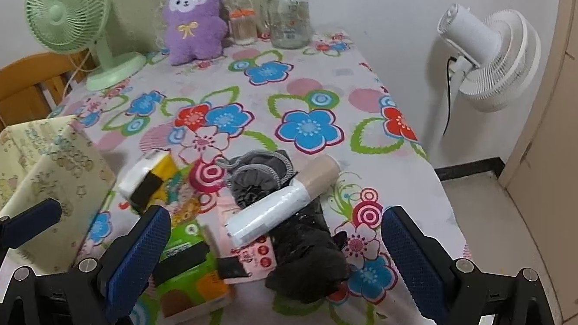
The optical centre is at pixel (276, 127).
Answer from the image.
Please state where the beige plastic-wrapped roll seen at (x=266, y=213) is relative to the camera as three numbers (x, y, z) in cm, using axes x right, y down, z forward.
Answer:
(-0.6, 5.6, 18.3)
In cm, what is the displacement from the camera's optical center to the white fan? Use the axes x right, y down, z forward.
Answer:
(50.5, -15.4, 44.4)
